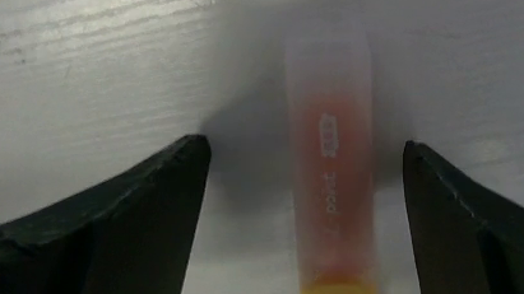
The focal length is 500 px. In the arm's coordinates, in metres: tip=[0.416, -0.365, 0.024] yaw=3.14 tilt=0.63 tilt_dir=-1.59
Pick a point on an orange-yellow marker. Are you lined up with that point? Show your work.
Orange-yellow marker: pixel (327, 57)
Spot straight below the gripper: (302, 150)
Offset right in the picture ≈ 0.007 m
Offset up in the picture ≈ 0.028 m
Picture right, in the arm's axes = (cos(yaw), sin(yaw)) = (cos(3.14), sin(3.14)) = (-1.000, 0.002)
Picture up, in the arm's axes = (-sin(yaw), cos(yaw)) = (-0.002, -1.000)
Move = offset right × picture right + offset up × picture up = 0.007 × (-1.000, 0.002) + 0.028 × (-0.002, -1.000) = (-0.007, -0.028) m
New position = tip + move = (0.416, -0.365) + (-0.007, -0.028) = (0.409, -0.393) m
Length of the move = √((-0.007)² + (-0.028)²) = 0.029 m
Lined up (within 0.02 m)? 0.029 ≥ 0.02, so no
